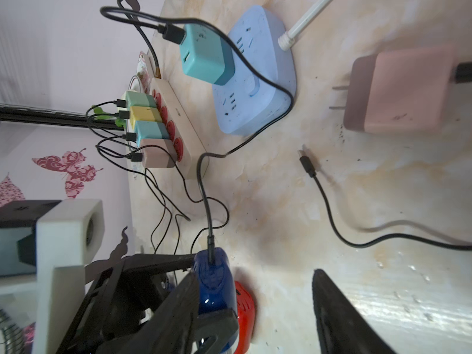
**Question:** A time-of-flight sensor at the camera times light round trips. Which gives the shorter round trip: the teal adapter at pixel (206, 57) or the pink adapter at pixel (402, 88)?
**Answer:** the pink adapter

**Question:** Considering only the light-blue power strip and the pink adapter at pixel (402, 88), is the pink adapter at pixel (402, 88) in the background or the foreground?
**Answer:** the foreground

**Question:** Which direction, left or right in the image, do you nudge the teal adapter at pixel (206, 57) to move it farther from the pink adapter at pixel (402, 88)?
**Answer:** left

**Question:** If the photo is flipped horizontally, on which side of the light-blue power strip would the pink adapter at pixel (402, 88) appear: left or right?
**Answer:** left

